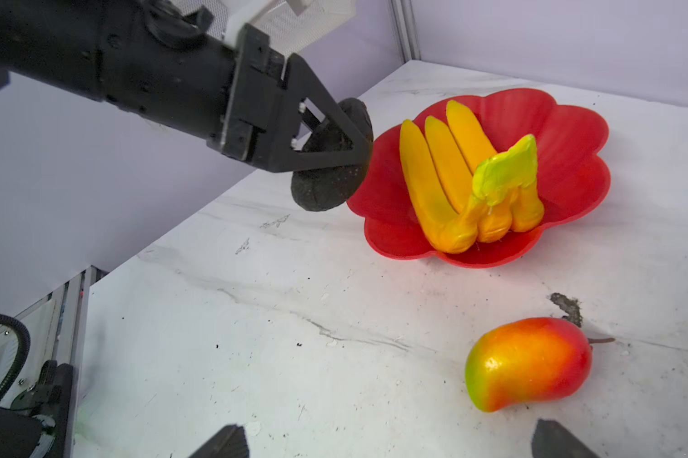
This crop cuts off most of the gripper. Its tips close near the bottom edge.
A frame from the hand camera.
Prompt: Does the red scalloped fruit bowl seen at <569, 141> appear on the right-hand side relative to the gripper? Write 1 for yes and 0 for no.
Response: 1

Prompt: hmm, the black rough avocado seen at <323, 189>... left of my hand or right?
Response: Left.

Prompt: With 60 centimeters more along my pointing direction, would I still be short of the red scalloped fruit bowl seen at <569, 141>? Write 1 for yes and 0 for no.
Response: 0

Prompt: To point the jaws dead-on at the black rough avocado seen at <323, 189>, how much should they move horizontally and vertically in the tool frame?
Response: 45 millimeters to the left and 29 millimeters up.

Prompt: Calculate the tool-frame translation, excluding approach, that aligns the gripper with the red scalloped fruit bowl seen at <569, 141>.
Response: 186 millimeters to the right and 52 millimeters up.

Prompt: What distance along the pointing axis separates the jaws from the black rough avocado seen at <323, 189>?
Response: 174 millimeters.

